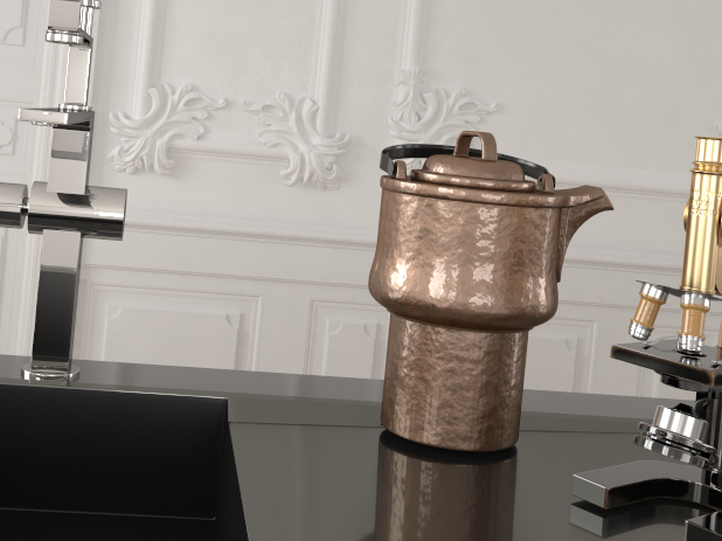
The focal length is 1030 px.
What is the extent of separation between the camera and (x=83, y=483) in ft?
3.28

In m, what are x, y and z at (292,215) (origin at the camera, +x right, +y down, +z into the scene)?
(-0.23, -0.18, 3.44)

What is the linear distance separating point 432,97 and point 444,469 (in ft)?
8.66

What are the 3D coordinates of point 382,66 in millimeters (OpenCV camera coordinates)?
(75, -682, 3418)

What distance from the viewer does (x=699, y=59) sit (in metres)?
3.61

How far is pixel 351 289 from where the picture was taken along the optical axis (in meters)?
3.51

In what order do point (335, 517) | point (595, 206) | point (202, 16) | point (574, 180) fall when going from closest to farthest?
point (335, 517) → point (595, 206) → point (202, 16) → point (574, 180)

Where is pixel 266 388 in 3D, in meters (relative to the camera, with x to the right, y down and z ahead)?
(-0.10, 0.12, 1.07)

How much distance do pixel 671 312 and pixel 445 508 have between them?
3.08 m

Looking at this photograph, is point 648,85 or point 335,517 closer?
point 335,517

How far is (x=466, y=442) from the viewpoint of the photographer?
0.94 metres

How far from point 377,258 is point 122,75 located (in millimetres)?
2520

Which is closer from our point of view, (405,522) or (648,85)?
(405,522)

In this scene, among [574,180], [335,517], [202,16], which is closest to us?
[335,517]

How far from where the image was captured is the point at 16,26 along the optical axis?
12.1ft

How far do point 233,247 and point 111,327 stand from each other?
47cm

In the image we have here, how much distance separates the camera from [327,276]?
347cm

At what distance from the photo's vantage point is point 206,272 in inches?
134

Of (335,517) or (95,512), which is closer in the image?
(335,517)

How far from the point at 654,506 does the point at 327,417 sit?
303mm

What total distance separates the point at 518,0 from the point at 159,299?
5.15 feet

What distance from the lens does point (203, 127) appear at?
3333 mm

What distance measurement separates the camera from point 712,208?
0.79 metres
